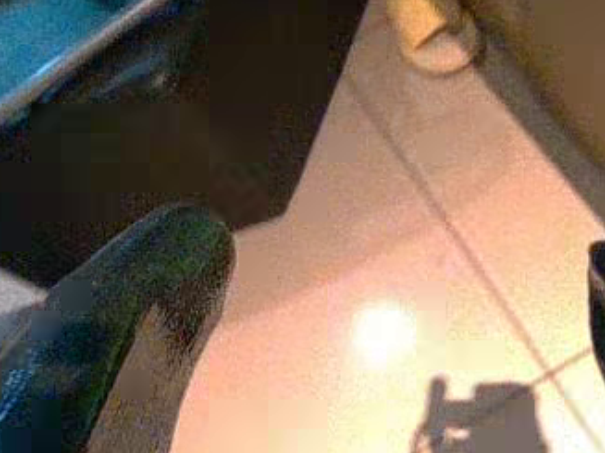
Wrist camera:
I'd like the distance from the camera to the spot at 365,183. 88.9 cm
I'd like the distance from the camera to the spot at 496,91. 87.2 cm
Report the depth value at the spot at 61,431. 6.2 cm
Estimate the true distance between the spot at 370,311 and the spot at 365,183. 15.4 cm
